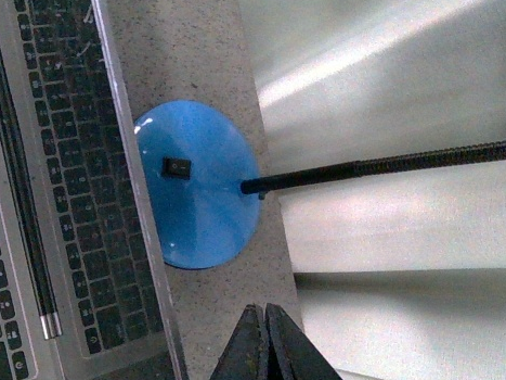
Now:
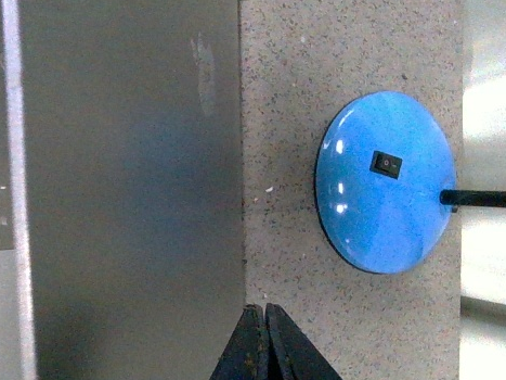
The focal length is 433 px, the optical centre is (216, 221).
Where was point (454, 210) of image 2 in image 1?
[261, 197]
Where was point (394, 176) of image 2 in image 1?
[187, 177]
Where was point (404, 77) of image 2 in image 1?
[194, 85]
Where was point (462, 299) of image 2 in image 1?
[294, 275]
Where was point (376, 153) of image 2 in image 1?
[165, 159]
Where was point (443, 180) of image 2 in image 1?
[242, 173]
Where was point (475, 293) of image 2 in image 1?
[304, 267]
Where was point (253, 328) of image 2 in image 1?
on the gripper
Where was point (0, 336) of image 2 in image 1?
out of view
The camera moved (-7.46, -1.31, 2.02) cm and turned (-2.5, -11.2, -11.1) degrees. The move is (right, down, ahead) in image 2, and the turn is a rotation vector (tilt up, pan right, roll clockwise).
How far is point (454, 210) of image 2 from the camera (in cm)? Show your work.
Same point in image 1: (261, 197)
Lens distortion: small
With the camera's turn undone = (261, 197) rotated by (2.5, 11.2, 11.1) degrees = (355, 195)
Disparity in x = 355 - 454 = -99 px
Pixels from centre = 355 - 216 = 139 px
Depth = (focal length * move right - pixels from centre * move ahead) / disparity = (433 * (-7.46) - 139 * 2.02) / (-99) = (-3230.18 - 280.78) / (-99) = -3510.96 / (-99) = 35.5 cm
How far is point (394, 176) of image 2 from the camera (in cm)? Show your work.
Same point in image 1: (187, 177)
Lens distortion: small
With the camera's turn undone = (187, 177) rotated by (2.5, 11.2, 11.1) degrees = (283, 161)
Disparity in x = 283 - 394 = -111 px
Pixels from centre = 283 - 216 = 67 px
Depth = (focal length * move right - pixels from centre * move ahead) / disparity = (433 * (-7.46) - 67 * 2.02) / (-111) = (-3230.18 - 135.34) / (-111) = -3365.52 / (-111) = 30.3 cm
